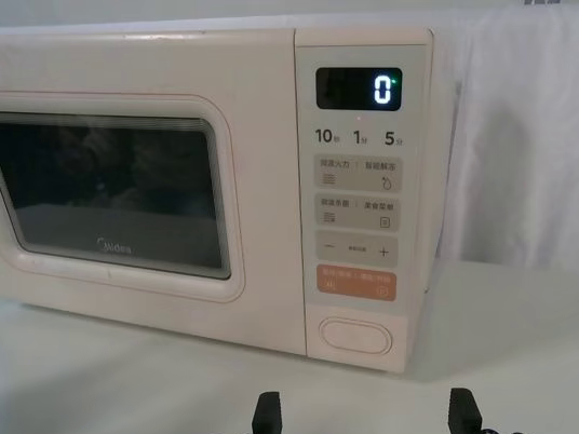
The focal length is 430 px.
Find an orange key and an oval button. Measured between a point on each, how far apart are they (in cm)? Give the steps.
Orange key: at (357, 283), depth ≈ 30.8 cm
Oval button: at (357, 336), depth ≈ 32.7 cm
Offset across the image ≈ 4.2 cm
Depth offset = 32.7 - 30.8 = 1.9 cm
Total distance = √(offset across the image² + depth offset²) = √(4.2² + 1.9²) = 4.6 cm
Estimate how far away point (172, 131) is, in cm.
30.2
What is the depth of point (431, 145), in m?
0.28
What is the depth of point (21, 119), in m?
0.33
